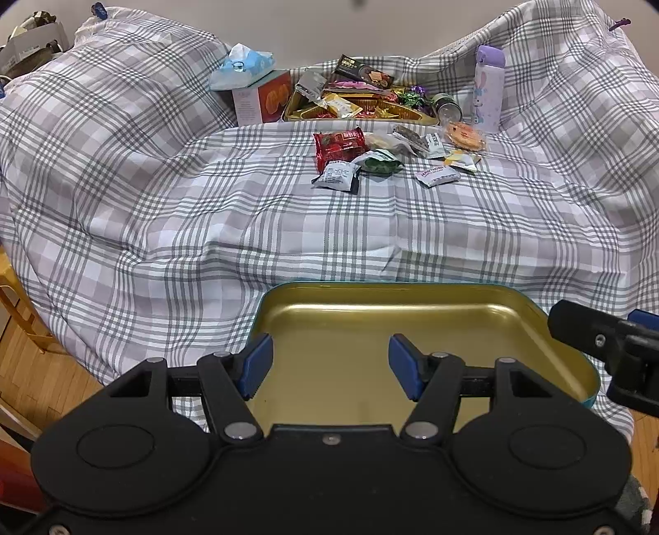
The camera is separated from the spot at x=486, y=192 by 38.9 centimetres.
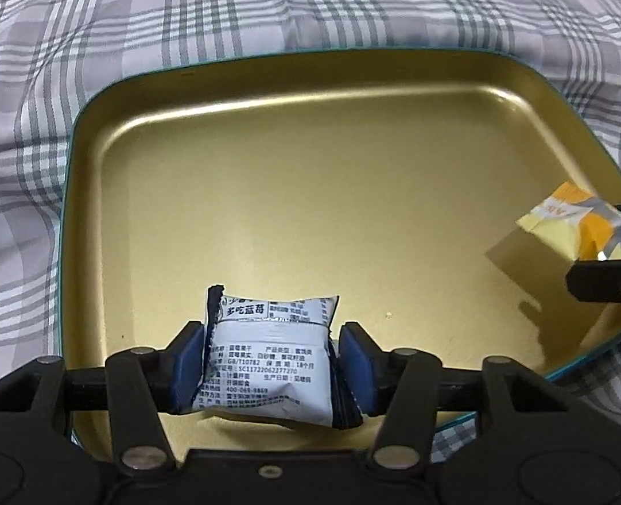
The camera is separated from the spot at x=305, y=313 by 14.5 centimetres.
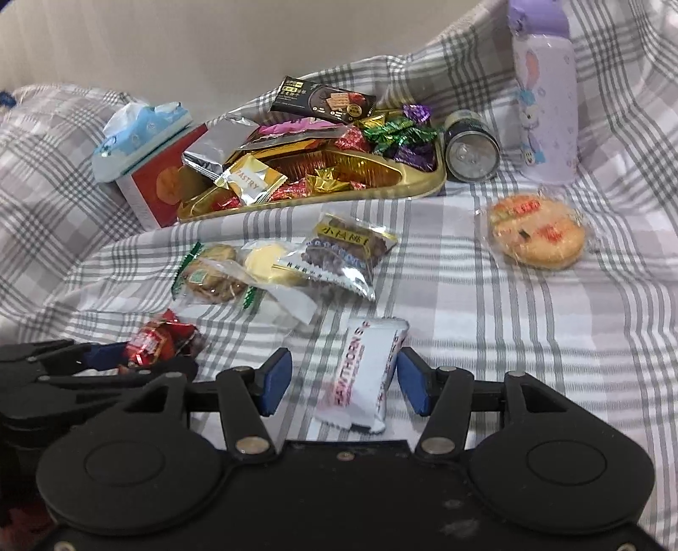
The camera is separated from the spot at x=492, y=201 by 23.4 centimetres.
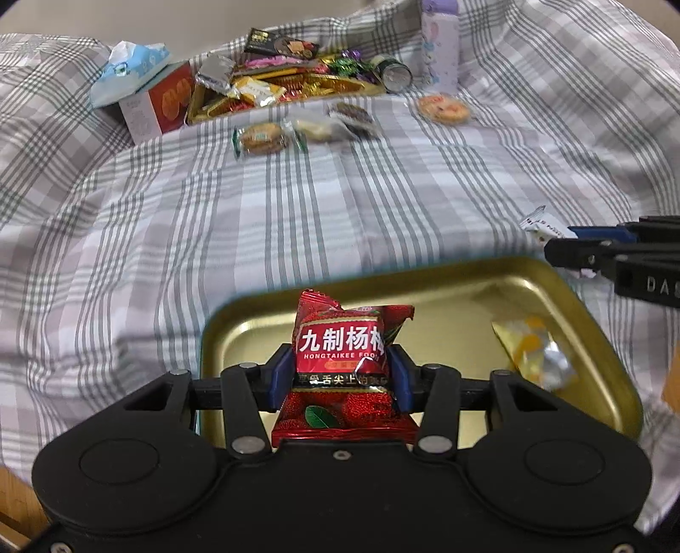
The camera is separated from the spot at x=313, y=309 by 15.3 centimetres.
